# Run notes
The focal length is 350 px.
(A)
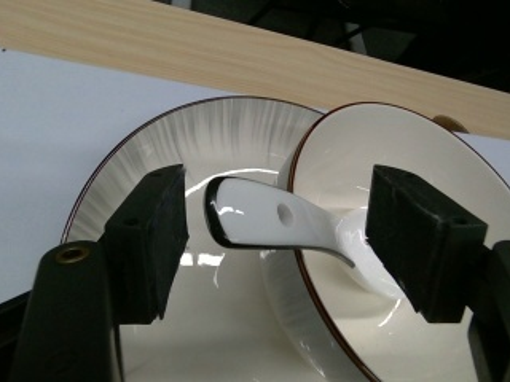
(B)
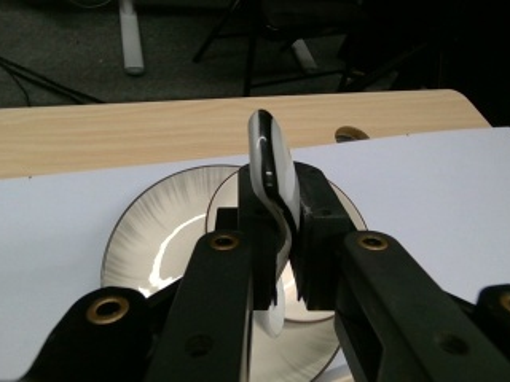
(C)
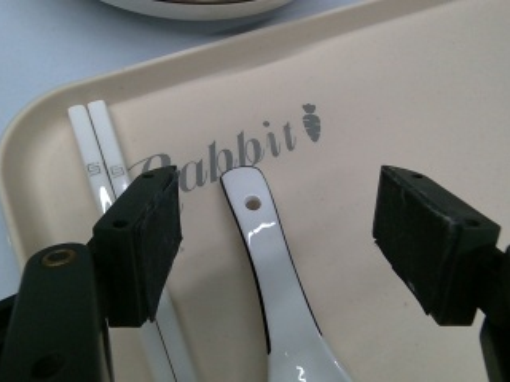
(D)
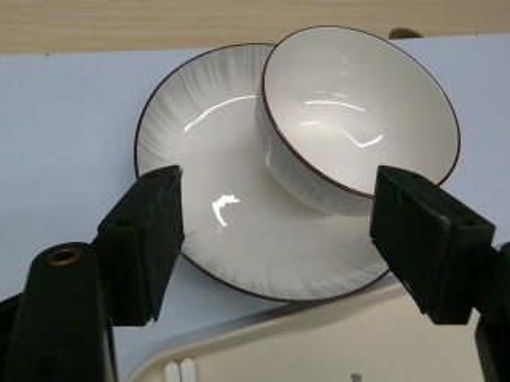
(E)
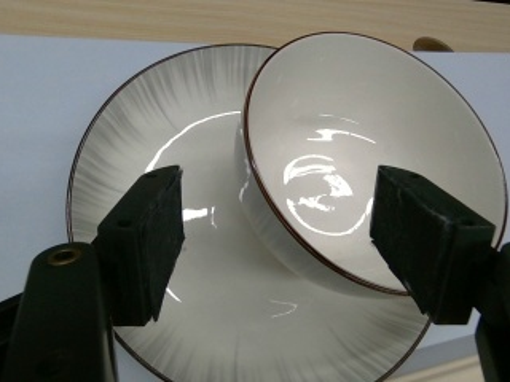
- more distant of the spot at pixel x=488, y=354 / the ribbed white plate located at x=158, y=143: the ribbed white plate located at x=158, y=143
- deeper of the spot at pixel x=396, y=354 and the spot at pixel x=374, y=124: the spot at pixel x=374, y=124
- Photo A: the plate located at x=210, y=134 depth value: 18 centimetres
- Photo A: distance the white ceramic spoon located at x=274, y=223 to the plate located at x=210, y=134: 10 centimetres
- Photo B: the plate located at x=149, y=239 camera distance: 27 centimetres
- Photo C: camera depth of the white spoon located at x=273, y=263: 13 centimetres
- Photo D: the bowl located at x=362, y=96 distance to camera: 23 centimetres
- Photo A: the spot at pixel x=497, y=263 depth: 7 centimetres
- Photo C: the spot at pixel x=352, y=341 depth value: 13 centimetres
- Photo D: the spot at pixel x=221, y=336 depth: 18 centimetres
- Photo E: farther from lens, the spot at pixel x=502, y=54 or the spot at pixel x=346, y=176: the spot at pixel x=502, y=54
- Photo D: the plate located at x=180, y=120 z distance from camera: 23 centimetres
